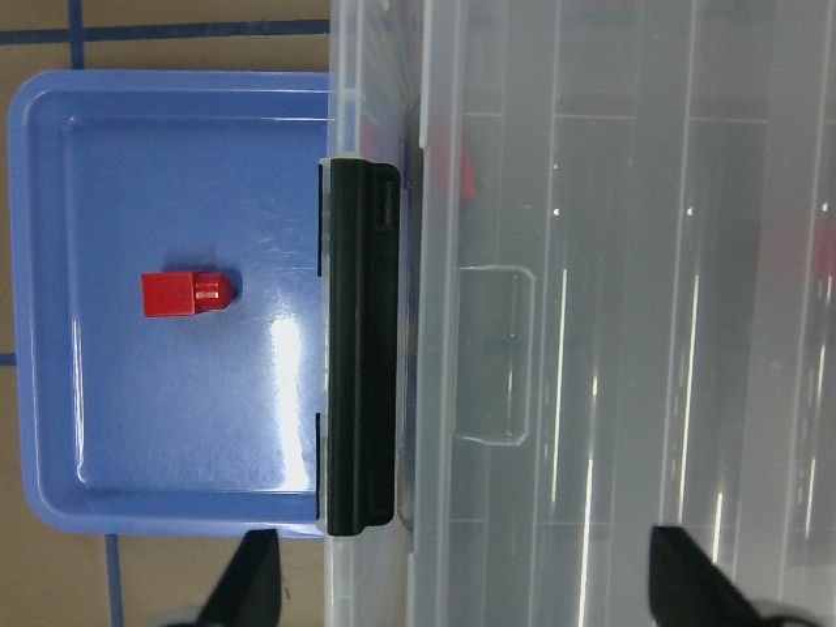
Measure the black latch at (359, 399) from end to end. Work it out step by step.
Physical span ≈ 17.7 cm
Edge pixels: (359, 160), (359, 532)
Span in pixels = 532 − 160 = 372 px
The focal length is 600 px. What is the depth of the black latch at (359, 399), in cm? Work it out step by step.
Depth = focal length × physical span / span in pixels = 600 × 17.7 / 372 = 28.5 cm
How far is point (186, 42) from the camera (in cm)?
44.4
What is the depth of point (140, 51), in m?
0.445
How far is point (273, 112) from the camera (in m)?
0.441
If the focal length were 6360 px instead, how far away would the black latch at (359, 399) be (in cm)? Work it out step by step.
Depth = focal length × physical span / span in pixels = 6360 × 17.7 / 372 = 302.6 cm
